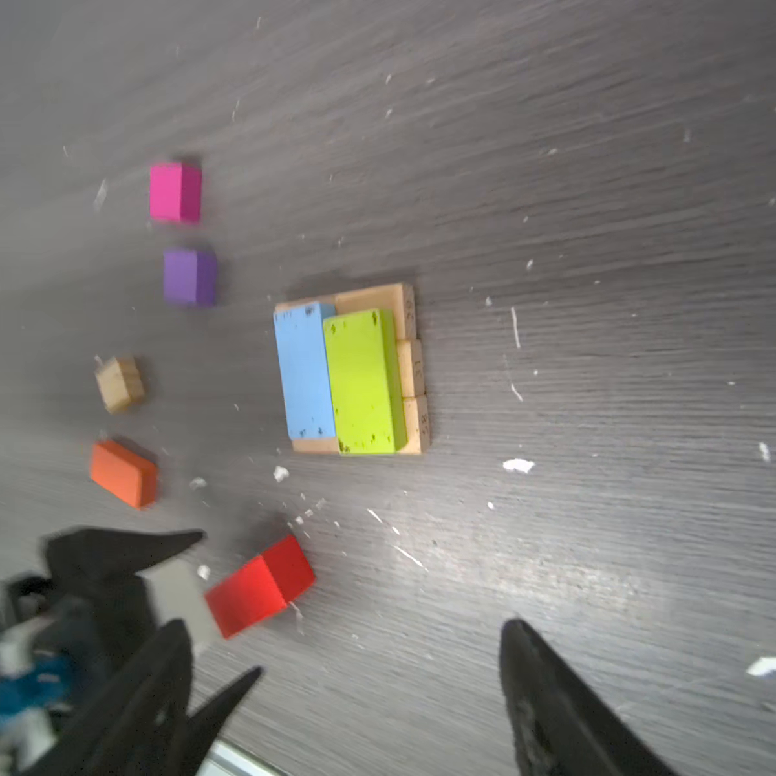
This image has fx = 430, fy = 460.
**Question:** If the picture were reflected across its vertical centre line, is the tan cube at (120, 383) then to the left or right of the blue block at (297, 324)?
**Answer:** Right.

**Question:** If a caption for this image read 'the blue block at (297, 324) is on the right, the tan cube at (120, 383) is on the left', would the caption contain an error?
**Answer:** No.

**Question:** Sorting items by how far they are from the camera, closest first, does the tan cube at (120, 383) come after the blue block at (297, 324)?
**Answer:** Yes.

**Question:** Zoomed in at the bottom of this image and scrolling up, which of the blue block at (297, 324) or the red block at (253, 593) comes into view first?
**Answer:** The red block.

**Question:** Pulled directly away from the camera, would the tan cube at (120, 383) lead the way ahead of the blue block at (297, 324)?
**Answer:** Yes.

